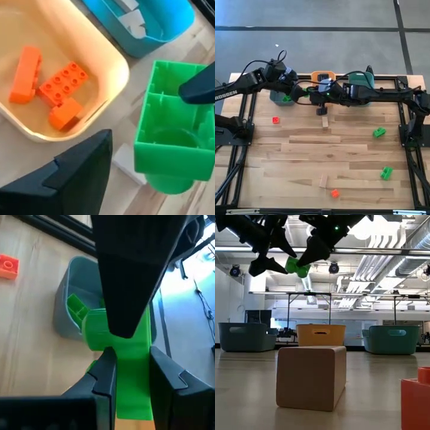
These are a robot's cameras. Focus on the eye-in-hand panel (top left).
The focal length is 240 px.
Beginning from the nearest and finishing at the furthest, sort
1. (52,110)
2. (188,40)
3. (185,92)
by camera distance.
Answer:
(185,92), (52,110), (188,40)

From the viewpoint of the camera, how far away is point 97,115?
0.904 feet

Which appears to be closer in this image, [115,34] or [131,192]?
[131,192]

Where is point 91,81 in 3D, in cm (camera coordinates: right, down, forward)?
(-2.2, -3.9, 37.0)

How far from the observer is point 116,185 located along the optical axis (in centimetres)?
34.2

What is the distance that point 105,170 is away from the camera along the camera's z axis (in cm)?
9.6

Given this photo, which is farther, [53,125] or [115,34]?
[115,34]

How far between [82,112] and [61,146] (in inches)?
2.05

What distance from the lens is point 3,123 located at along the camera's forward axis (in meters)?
0.314

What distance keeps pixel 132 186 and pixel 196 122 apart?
24.7cm

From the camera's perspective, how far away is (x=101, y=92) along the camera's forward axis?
357 mm

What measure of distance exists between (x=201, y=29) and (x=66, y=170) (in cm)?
57.2

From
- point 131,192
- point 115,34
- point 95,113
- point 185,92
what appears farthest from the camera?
point 115,34

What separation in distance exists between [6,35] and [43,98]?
0.324ft

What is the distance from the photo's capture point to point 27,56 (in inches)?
12.45

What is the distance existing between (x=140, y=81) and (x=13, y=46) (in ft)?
0.648

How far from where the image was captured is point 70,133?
12.04 inches

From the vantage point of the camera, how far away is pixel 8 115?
272 mm

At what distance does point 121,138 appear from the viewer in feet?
1.207

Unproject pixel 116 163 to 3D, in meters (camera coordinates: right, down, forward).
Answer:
(0.014, 0.079, 0.352)

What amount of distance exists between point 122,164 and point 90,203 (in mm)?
278

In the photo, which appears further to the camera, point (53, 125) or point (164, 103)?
point (53, 125)

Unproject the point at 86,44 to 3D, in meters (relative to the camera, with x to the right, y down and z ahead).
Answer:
(-0.027, -0.085, 0.335)
